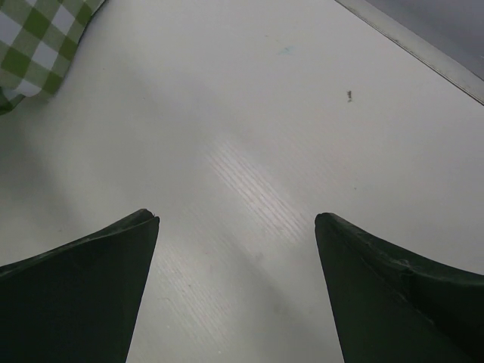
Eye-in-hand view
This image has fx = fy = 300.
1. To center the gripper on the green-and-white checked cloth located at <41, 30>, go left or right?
Left for the green-and-white checked cloth located at <41, 30>.
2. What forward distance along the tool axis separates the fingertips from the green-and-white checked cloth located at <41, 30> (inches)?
It's 9.3 inches.
